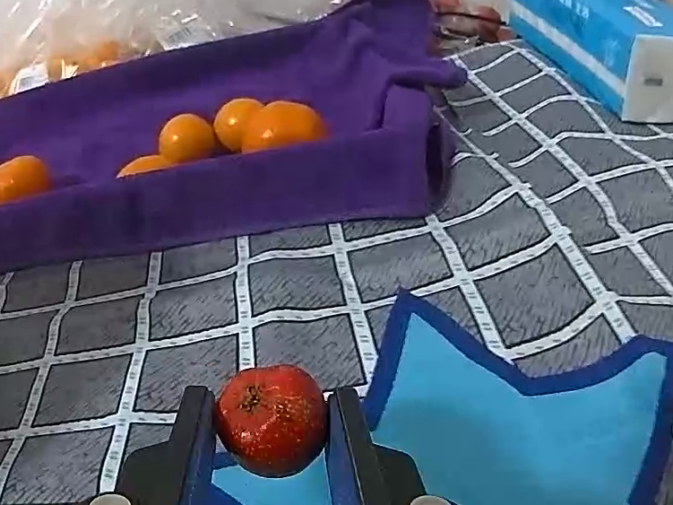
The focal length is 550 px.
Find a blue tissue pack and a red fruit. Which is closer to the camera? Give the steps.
Blue tissue pack: at (610, 39), depth ≈ 24.5 cm
Red fruit: at (271, 431), depth ≈ 10.3 cm
Depths: 10.3 < 24.5
Closer: red fruit
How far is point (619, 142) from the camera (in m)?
0.24
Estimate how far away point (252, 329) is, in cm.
20.4
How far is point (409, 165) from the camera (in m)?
0.23
